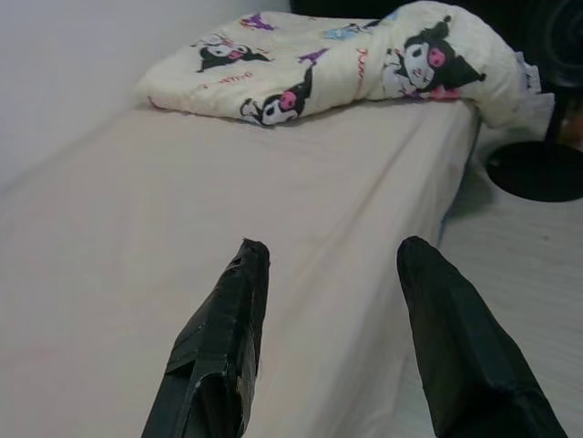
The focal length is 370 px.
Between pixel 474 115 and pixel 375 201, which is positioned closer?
pixel 375 201

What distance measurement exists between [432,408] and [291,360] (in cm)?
38.5

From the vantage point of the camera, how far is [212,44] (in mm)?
1096

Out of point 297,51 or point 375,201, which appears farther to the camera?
point 297,51

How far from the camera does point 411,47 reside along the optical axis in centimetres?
79.4

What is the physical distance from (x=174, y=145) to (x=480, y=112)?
2.360 feet

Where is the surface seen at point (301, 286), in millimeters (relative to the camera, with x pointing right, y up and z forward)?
(9, -95, 517)

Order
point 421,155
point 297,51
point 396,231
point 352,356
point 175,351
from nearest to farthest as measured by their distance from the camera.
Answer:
1. point 175,351
2. point 352,356
3. point 396,231
4. point 421,155
5. point 297,51

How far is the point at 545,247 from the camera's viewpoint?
1005 millimetres

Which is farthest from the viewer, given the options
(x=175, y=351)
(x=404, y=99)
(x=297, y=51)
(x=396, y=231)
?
(x=297, y=51)

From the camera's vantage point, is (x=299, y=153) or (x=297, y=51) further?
(x=297, y=51)

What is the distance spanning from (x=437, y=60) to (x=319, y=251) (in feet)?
1.691

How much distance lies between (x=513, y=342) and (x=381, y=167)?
63.7 centimetres

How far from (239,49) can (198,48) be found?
0.117 metres

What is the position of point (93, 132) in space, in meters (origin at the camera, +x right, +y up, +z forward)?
(-0.521, 0.219, 0.962)

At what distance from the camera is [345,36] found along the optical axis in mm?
1055

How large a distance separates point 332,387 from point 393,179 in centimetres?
37.8

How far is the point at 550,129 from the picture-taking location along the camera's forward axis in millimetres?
1152

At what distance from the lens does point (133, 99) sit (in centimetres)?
103.5

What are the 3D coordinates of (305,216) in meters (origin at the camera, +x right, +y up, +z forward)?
(0.019, 0.001, 0.619)

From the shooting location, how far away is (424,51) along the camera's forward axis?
2.581 feet

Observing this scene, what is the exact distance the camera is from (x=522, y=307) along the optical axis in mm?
889

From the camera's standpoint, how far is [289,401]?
0.408m
